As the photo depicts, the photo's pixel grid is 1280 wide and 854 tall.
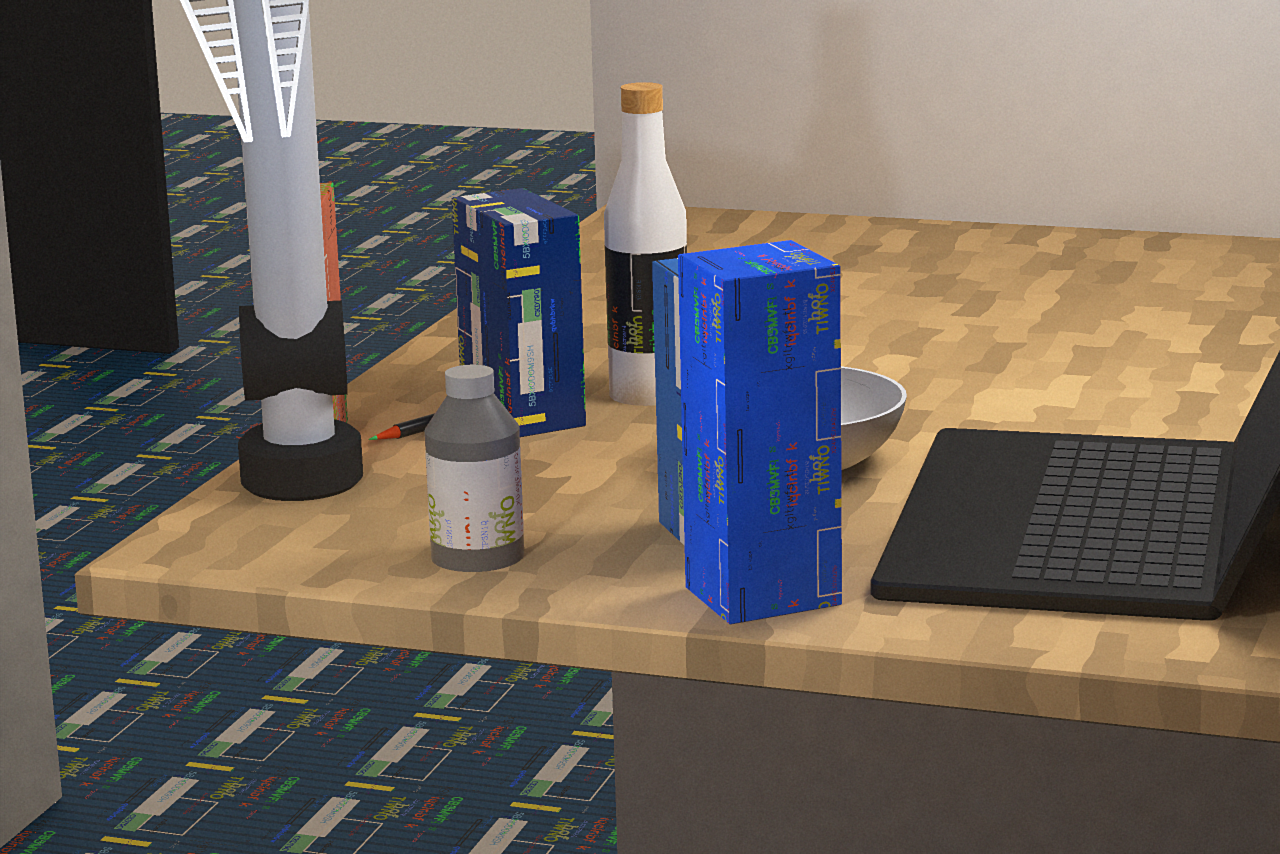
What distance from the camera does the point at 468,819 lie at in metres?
3.170

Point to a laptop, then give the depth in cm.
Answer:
(1086, 519), 180.1 cm

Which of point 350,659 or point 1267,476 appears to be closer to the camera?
point 1267,476

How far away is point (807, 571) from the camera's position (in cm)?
169.2

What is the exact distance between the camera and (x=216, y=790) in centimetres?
326.0

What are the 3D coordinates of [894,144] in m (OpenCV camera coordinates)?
(0.231, -0.257, 2.600)

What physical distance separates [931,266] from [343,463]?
2.350 feet

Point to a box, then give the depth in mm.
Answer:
[522, 304], 2003 mm

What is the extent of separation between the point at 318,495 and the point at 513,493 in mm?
193

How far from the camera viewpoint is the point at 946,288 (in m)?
2.382

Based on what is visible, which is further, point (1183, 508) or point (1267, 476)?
point (1183, 508)

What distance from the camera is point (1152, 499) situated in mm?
1833

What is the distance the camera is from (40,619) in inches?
124.80

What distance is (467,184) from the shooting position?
6145 millimetres

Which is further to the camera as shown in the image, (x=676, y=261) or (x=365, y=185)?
(x=365, y=185)

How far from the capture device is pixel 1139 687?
5.215 feet

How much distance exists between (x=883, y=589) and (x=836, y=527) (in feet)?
0.167

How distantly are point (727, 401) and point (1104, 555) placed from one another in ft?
0.883

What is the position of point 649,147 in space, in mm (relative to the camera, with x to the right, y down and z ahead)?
(7, -201, 2051)
